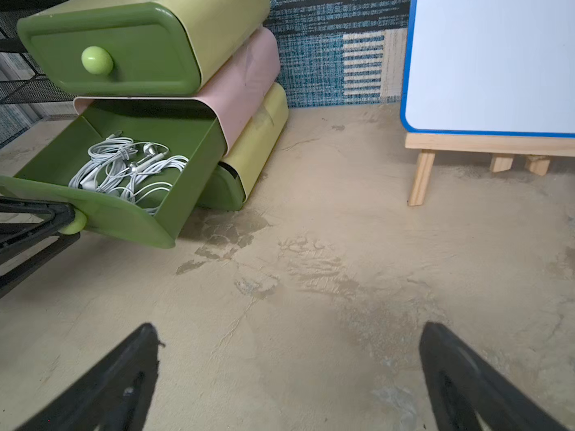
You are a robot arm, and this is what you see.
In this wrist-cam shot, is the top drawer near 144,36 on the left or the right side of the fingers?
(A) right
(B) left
(B) left
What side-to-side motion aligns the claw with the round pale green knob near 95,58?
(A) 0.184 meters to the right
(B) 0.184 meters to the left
(B) 0.184 meters to the left
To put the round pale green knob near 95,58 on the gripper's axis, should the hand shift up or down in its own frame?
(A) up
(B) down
(A) up
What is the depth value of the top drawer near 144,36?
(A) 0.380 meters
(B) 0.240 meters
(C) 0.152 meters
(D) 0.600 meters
(B) 0.240 meters
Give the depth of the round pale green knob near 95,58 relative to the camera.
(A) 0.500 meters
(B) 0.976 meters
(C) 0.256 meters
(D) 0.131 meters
(C) 0.256 meters
